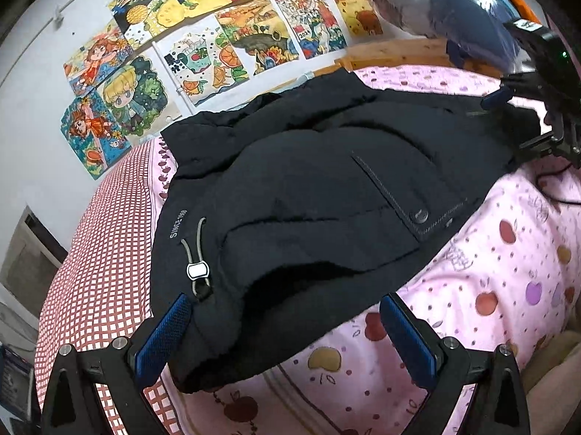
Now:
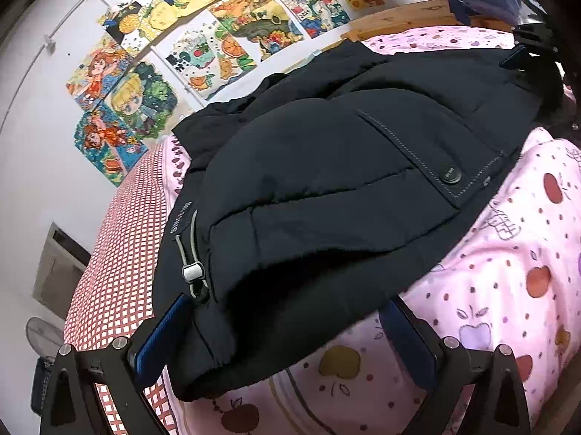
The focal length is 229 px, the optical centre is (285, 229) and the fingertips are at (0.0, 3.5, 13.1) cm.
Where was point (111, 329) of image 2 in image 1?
[97, 325]
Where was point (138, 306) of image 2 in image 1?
[125, 305]
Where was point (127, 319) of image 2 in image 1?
[113, 317]
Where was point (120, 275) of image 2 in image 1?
[104, 272]
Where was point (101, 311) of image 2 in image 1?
[84, 307]
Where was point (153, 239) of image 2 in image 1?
[138, 240]
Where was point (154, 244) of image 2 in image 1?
[139, 245]
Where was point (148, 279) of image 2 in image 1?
[133, 280]
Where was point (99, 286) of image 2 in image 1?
[82, 282]
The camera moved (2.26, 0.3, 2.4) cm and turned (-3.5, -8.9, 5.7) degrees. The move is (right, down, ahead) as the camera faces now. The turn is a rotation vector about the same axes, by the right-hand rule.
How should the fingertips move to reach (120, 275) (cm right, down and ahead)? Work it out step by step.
Same point in image 1: (104, 272)
Lens distortion: too large to triangulate
Depth by eye ≈ 22.7 cm
Right of the camera ≈ -20.6 cm
Down from the camera ≈ 5.7 cm
From the fingertips = (right, down, depth) - fingertips = (-20.6, 5.7, 22.7) - (0.0, 3.5, 13.1) = (-20.6, 2.2, 9.6) cm
If I closed now, would that point be between the fingertips? no
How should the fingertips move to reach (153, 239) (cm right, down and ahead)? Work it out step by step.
Same point in image 1: (138, 240)
Lens distortion: too large to triangulate
Depth by eye ≈ 27.0 cm
Right of the camera ≈ -17.7 cm
Down from the camera ≈ 1.3 cm
From the fingertips = (right, down, depth) - fingertips = (-17.7, 1.3, 27.0) - (0.0, 3.5, 13.1) = (-17.7, -2.2, 13.9) cm
If I closed now, would that point be between the fingertips? no
